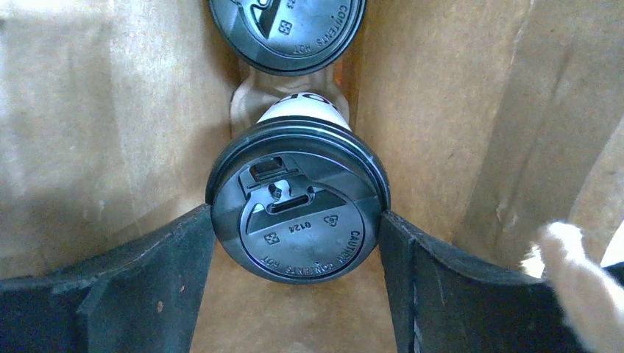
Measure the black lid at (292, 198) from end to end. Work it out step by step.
Real span: about 7.6 cm
Opposite edges: (212, 171), (377, 228)
Span in pixels = sqrt((377 - 212)^2 + (228 - 171)^2) = 175 px
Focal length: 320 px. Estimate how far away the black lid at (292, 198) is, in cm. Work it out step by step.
Distance from the camera = focal length * real span / span in pixels = 320 * 7.6 / 175 = 13.9 cm
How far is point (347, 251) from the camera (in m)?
0.144
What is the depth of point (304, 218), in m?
0.138
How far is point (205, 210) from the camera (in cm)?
13.4
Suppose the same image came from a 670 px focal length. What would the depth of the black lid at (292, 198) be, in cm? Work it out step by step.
Distance from the camera = focal length * real span / span in pixels = 670 * 7.6 / 175 = 29.1 cm
